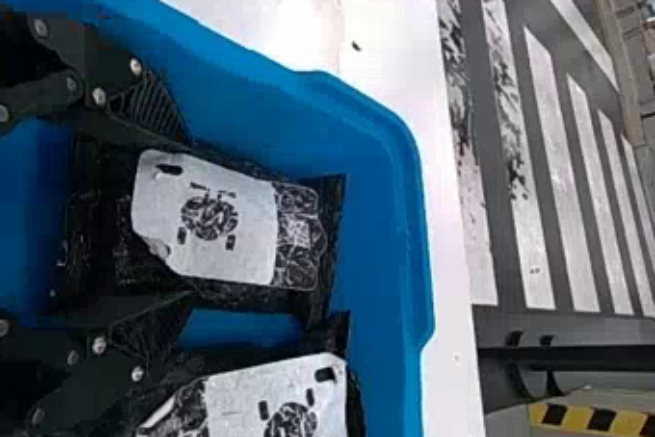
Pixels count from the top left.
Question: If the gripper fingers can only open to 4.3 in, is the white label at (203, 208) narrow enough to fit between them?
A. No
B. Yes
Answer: B.

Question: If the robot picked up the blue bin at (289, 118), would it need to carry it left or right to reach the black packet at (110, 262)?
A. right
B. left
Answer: B.

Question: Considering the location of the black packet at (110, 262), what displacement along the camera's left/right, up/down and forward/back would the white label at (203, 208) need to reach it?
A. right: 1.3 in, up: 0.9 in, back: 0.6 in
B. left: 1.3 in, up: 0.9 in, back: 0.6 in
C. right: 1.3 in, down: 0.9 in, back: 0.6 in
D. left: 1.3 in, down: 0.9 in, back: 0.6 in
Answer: D.

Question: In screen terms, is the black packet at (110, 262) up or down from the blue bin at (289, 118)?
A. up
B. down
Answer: B.

